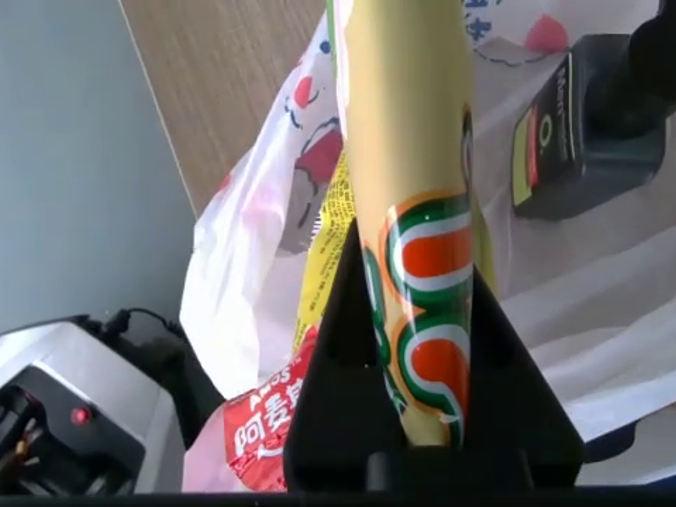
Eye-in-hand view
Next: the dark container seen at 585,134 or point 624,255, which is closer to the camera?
the dark container seen at 585,134
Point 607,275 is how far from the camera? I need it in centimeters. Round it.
about 27cm
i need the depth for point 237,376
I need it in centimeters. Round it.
about 19cm
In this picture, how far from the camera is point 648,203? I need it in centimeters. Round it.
about 27cm
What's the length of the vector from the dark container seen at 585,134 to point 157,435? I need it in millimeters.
about 838mm
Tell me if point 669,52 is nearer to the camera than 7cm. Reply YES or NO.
NO
